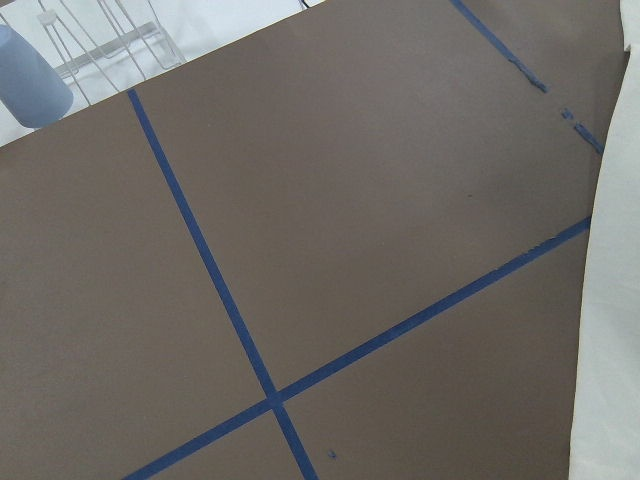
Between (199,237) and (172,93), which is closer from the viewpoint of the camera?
(199,237)

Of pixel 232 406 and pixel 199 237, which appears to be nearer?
pixel 232 406

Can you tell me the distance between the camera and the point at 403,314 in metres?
0.424

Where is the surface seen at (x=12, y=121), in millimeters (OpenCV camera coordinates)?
(-424, -167, 637)

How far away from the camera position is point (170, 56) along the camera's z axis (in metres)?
0.701

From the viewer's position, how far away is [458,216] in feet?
1.502

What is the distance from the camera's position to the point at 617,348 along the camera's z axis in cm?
39.6

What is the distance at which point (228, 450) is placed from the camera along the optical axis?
39.0cm

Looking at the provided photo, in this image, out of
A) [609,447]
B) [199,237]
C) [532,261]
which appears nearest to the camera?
[609,447]

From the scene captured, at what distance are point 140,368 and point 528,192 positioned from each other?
40.7cm

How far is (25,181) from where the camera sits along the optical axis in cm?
51.3

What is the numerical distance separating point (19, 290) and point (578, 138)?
58.9cm

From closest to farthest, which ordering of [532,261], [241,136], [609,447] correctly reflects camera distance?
[609,447], [532,261], [241,136]

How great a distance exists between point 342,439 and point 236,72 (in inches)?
16.48

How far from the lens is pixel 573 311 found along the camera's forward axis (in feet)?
1.354

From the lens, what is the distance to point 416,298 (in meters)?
0.429

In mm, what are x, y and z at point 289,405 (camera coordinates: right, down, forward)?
(-27, 140, 400)

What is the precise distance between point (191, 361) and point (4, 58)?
41.3 centimetres

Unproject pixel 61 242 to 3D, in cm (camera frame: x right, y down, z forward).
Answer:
(-26.7, 0.0, 48.0)

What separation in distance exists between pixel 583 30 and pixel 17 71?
66.2 cm

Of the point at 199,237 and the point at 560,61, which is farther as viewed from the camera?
the point at 560,61

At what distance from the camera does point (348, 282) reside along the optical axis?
17.31 inches

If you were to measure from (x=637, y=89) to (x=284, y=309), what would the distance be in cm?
44.0
